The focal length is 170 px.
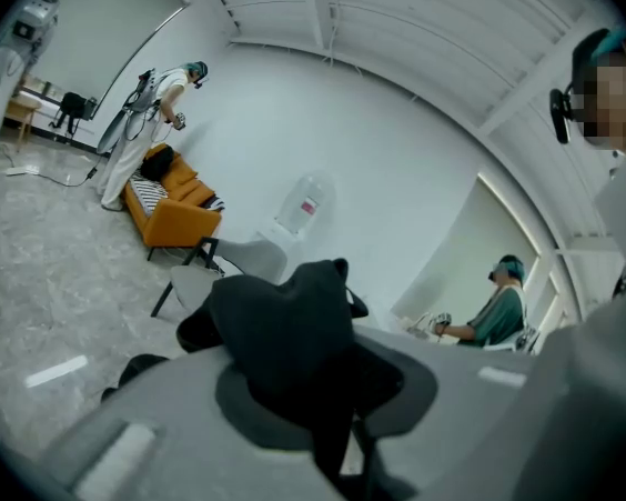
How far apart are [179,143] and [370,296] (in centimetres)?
286.0

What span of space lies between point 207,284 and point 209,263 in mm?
183

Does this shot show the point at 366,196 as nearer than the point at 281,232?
No

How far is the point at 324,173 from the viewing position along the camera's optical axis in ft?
4.296

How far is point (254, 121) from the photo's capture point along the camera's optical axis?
147.1 centimetres

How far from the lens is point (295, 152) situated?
1434 millimetres

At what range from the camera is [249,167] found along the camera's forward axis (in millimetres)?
1492

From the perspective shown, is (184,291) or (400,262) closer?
(184,291)

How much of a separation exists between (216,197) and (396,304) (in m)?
2.004

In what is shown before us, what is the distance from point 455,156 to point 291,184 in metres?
1.687

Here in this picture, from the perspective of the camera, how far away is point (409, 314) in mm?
1370

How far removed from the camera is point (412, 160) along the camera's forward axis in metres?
1.305

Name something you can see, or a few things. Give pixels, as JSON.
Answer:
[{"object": "bag", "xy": [158, 162]}]

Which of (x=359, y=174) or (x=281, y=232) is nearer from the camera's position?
(x=281, y=232)

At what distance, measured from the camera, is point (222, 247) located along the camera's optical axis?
94.8cm

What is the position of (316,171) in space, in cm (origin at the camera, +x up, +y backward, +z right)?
(64.4, -128.4, 3.2)

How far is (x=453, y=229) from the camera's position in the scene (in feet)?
4.220

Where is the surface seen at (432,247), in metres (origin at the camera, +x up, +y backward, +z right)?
(0.022, -1.320, 1.068)
